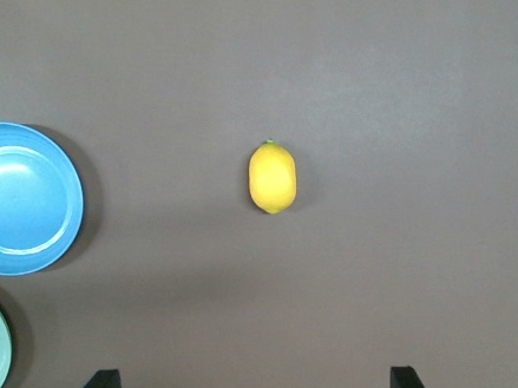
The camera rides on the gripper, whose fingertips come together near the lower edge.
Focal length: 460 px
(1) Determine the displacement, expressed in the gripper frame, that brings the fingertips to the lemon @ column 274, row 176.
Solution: 0.1 centimetres to the left / 5.3 centimetres up / 39.6 centimetres forward
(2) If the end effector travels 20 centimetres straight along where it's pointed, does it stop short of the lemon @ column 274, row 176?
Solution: yes
